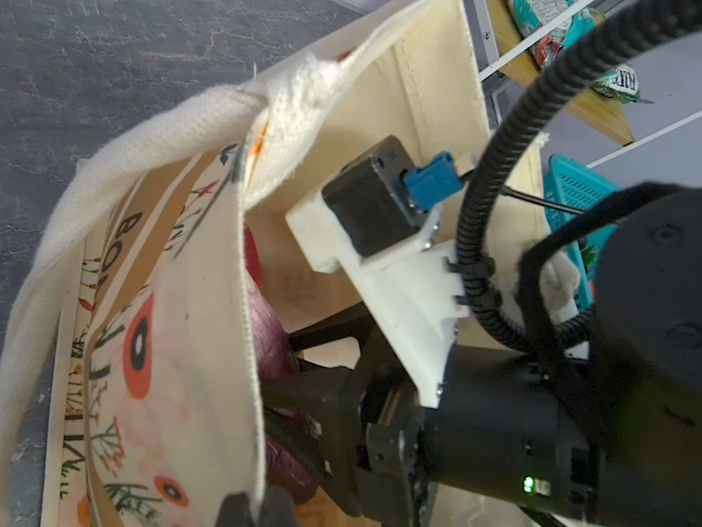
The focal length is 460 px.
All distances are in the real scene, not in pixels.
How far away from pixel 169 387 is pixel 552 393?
13.6 cm

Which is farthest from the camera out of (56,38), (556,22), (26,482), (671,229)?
(556,22)

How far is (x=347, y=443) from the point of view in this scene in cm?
18.4

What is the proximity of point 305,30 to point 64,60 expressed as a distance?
1.094ft

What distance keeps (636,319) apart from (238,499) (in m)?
0.100

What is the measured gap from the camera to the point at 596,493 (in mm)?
175

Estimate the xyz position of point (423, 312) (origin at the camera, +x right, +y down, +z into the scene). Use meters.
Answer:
(0.024, 0.017, 0.179)

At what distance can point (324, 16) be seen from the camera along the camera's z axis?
2.146 ft

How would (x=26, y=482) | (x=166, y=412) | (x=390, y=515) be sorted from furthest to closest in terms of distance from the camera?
(x=26, y=482), (x=390, y=515), (x=166, y=412)

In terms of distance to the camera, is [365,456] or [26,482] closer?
[365,456]

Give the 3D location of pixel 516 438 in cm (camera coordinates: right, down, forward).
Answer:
(5.6, 5.8, 18.1)

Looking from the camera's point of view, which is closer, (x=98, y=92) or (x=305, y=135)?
(x=305, y=135)

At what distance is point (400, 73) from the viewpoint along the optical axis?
0.638 ft

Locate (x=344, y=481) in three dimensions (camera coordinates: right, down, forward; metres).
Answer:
(-0.005, 0.083, 0.192)

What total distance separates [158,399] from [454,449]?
12.2 centimetres

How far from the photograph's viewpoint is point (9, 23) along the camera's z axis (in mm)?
346

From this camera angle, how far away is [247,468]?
87 millimetres

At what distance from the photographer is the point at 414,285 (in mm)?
174

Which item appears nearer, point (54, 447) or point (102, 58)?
point (54, 447)

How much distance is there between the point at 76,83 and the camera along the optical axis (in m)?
0.372

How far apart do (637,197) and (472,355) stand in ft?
0.248

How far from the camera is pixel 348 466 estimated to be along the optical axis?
188 millimetres

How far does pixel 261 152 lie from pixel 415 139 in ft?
0.364
